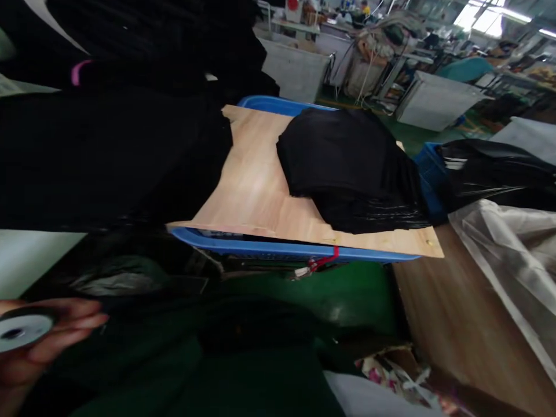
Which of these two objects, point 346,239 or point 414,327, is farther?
point 414,327

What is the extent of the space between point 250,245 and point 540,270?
0.68m

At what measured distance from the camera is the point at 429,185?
1.05 metres

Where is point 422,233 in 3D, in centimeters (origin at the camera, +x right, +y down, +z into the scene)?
(29.1, 6.7, 31.3)

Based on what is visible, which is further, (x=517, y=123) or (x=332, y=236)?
(x=517, y=123)

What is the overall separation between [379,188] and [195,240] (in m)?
0.32

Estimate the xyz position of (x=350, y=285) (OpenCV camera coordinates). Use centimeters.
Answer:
(38.6, 54.8, 90.2)

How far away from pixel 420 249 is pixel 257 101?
729 millimetres

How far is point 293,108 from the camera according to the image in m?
0.67

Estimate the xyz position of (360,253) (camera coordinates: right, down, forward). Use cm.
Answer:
(14.4, 10.5, 29.2)

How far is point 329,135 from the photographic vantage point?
1.234ft

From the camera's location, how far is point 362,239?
298mm

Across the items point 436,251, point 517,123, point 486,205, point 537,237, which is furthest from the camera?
point 517,123

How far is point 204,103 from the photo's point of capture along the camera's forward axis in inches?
16.05

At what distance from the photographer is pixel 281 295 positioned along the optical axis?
2.895 ft

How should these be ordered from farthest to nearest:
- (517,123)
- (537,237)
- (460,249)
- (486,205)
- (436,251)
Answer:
(517,123), (537,237), (460,249), (486,205), (436,251)

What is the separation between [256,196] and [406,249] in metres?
0.31

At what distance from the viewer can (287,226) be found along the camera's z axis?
12.29 inches

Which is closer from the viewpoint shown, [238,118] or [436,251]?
[436,251]

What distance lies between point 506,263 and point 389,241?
42.4cm

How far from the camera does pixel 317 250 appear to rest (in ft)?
0.97

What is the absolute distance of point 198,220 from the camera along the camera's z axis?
0.32 metres

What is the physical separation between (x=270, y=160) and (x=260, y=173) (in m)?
0.06
